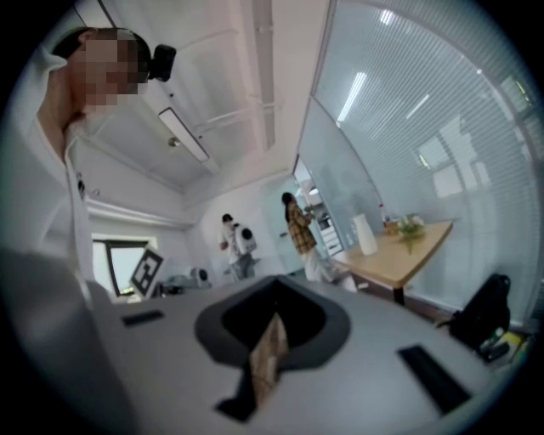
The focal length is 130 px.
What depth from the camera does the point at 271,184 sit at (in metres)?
3.170

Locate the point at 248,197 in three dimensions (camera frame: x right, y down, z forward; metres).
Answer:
(-0.619, -0.398, 3.131)

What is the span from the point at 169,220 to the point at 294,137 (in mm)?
2870

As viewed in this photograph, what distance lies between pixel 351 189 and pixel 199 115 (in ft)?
8.997

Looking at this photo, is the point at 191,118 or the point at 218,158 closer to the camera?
the point at 191,118

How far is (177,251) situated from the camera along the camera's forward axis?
2.506m

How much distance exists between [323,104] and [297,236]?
5.290ft

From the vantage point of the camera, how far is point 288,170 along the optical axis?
3.231 metres

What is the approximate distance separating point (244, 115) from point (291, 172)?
5.426 feet

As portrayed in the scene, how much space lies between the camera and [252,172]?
3.309m

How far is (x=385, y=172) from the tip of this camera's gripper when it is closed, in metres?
1.176

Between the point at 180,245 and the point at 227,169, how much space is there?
2.351 m

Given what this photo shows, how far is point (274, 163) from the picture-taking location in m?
3.335

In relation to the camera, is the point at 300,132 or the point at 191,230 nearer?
the point at 300,132

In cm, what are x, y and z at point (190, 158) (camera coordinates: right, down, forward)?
(-194.1, -129.4, 256.4)

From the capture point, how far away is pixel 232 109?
1995 millimetres

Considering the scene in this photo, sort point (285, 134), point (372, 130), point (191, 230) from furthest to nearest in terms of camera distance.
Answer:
point (191, 230) → point (285, 134) → point (372, 130)

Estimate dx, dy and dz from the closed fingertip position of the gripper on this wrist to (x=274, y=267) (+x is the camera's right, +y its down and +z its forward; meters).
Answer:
(0.021, 1.135, 2.587)

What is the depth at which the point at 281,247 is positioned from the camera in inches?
109.65

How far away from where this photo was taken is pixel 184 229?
117.76 inches

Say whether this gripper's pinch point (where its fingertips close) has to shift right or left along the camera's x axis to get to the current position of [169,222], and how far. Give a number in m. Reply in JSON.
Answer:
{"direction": "left", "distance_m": 2.119}

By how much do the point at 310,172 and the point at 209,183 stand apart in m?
2.701

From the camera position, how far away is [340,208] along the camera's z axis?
1.631m

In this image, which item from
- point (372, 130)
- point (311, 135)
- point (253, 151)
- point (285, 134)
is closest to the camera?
point (372, 130)

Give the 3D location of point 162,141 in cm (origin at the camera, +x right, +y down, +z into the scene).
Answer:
(-212.2, -138.3, 179.7)

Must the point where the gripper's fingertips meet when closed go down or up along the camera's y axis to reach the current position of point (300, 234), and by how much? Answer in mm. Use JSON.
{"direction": "down", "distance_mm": 230}

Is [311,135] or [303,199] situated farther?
[303,199]
